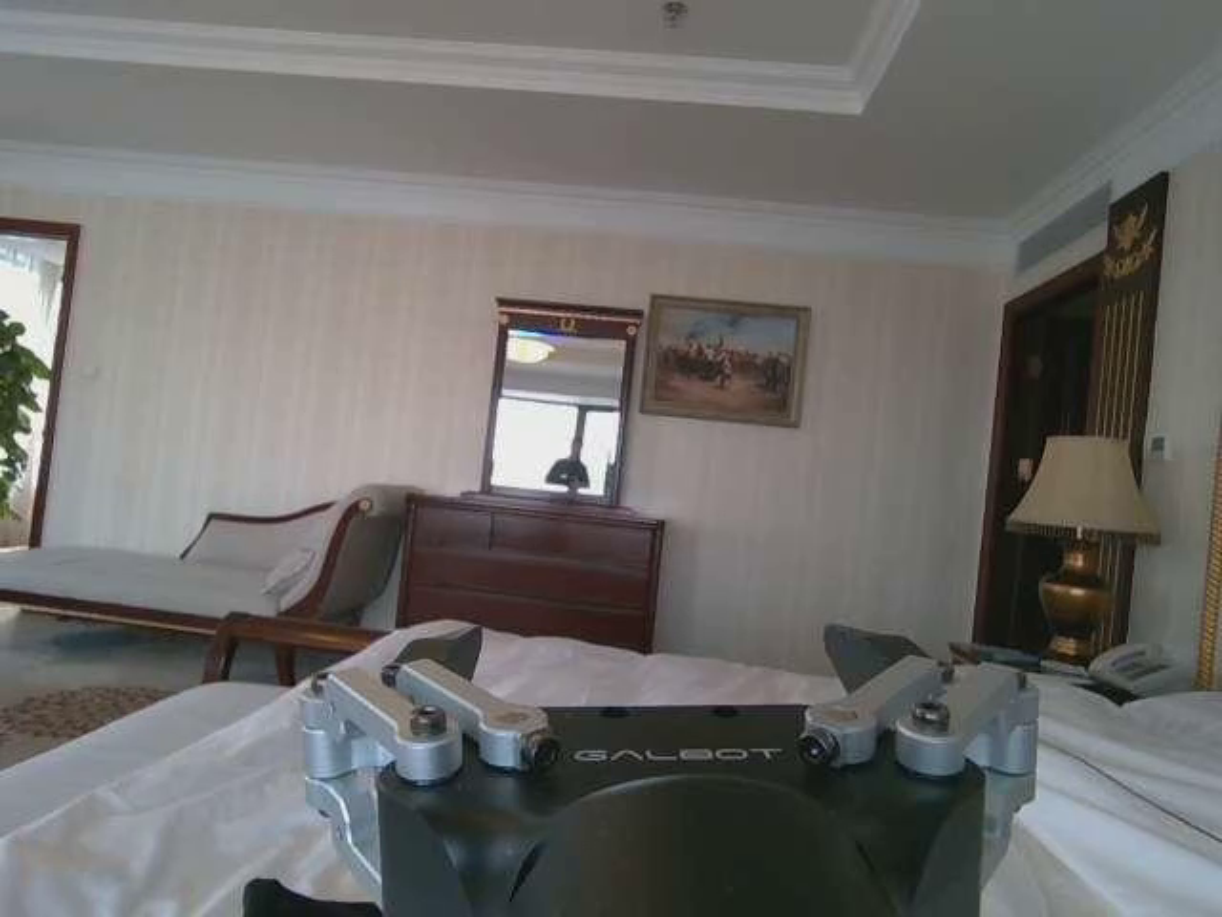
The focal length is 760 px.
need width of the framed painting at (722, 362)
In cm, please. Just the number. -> 76.9
